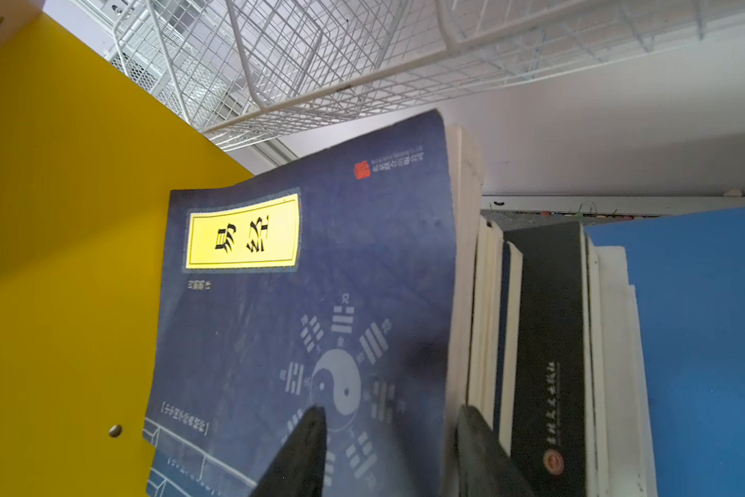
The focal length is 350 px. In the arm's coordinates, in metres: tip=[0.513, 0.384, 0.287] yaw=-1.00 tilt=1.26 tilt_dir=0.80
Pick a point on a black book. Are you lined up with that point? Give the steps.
Black book: pixel (550, 330)
Going straight down, the gripper lands at: (383, 425)
Gap right in the image ≈ 0.039 m
Gap up in the image ≈ 0.033 m
Image right, in the arm's axes = (cos(yaw), sin(yaw)) = (cos(-1.00), sin(-1.00)) = (0.540, -0.841)
Image up, in the arm's axes = (-sin(yaw), cos(yaw)) = (0.841, 0.540)
Move = gap right × image right + gap up × image up = 0.039 × (0.540, -0.841) + 0.033 × (0.841, 0.540) = (0.049, -0.015) m
Goal = tip + move = (0.513, 0.384) + (0.049, -0.015) = (0.562, 0.369) m
Length of the move = √(0.049² + (-0.015)²) = 0.051 m
Lined up (within 0.02 m)? 0.051 ≥ 0.02, so no
